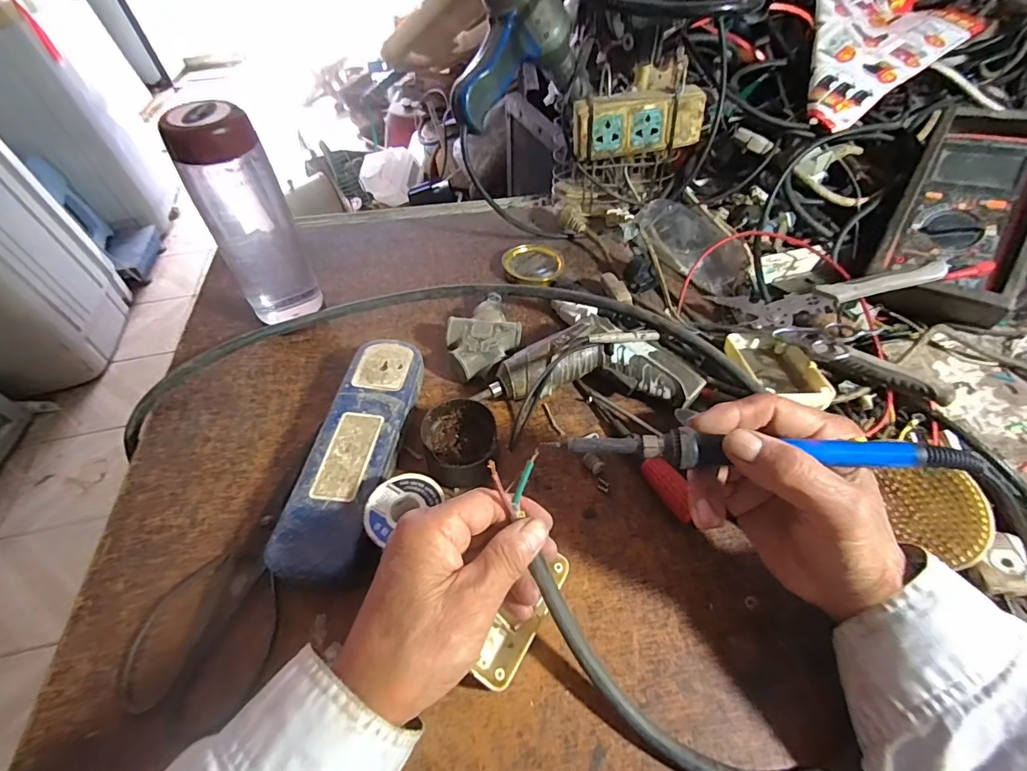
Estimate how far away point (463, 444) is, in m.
0.35
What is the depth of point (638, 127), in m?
0.48
